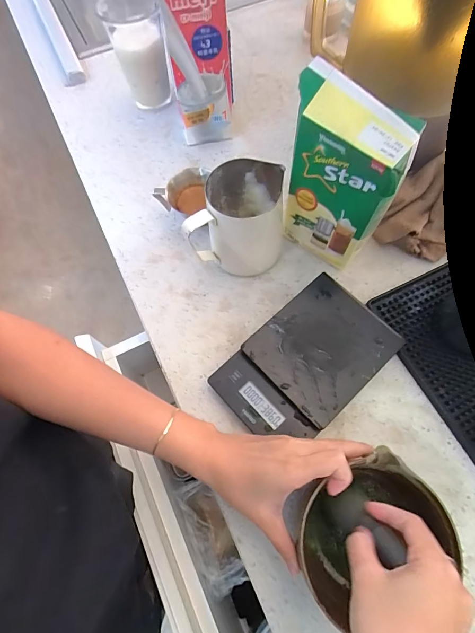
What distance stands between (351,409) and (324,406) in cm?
4.4

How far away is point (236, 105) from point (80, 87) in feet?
0.87

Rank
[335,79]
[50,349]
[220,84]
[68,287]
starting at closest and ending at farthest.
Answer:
[50,349] → [335,79] → [220,84] → [68,287]

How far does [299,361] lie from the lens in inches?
14.37

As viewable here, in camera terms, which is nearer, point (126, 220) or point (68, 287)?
point (126, 220)

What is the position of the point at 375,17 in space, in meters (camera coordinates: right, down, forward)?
(0.151, -0.327, 0.375)

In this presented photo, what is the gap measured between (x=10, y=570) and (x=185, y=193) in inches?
16.45

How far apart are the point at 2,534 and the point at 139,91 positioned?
1.915 feet

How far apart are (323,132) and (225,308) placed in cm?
21.4

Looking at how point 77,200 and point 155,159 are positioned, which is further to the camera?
point 77,200

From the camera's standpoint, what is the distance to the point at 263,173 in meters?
0.38

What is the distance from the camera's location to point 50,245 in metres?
1.44

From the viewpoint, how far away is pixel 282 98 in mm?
564

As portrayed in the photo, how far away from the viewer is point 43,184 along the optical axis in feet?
4.79

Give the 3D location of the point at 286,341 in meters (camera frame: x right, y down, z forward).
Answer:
(0.053, 0.027, 0.373)

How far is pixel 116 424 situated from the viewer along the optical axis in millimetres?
281

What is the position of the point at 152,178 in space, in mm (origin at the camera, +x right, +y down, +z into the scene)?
(-122, -198, 494)

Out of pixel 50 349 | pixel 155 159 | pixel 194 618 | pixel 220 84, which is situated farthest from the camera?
pixel 155 159

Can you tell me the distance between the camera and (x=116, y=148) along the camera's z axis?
52.5 cm

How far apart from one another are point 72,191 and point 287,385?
1.41 meters

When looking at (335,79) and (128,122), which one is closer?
(335,79)

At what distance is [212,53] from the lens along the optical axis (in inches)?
16.48

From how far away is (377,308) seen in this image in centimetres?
40.8
